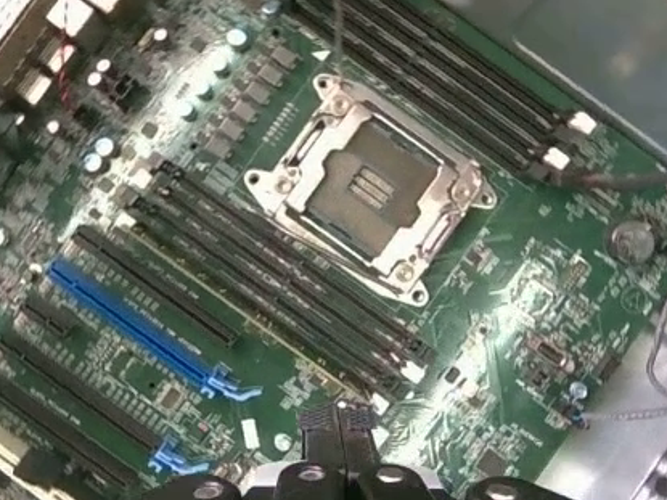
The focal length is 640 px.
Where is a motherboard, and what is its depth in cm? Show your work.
Location: (283, 204)
Opposite edges: (27, 143), (548, 458)
Apparent size = √((548 − 27)² + (458 − 143)²) = 609 px
Physical size ≈ 28.9 cm
Depth = focal length × physical size ÷ apparent size = 640 × 28.9 ÷ 609 = 30.4 cm
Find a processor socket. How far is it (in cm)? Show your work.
Location: (368, 188)
Opposite edges: (297, 138), (445, 241)
Apparent size = √((445 − 297)² + (241 − 138)²) = 180 px
Physical size ≈ 8.4 cm
Depth = focal length × physical size ÷ apparent size = 640 × 8.4 ÷ 180 = 29.9 cm
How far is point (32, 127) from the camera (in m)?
0.302
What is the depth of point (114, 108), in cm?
30.2
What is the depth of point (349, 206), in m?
0.298
